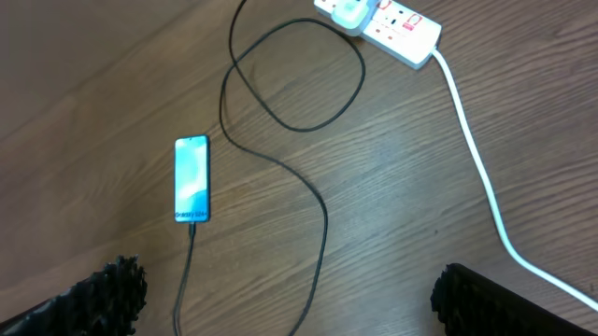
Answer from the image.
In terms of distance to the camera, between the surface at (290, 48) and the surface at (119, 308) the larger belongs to the surface at (290, 48).
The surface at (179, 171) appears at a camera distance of 56.8 cm.
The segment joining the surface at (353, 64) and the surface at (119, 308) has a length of 47.1 cm.
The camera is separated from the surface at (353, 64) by 48.3 cm.
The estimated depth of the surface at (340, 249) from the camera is 45.8 cm.
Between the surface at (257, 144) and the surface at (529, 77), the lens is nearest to the surface at (529, 77).
